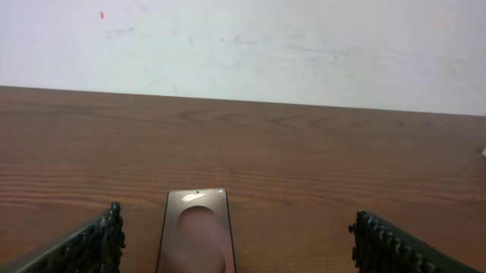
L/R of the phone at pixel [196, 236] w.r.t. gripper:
Left
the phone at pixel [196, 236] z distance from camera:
27.3 centimeters
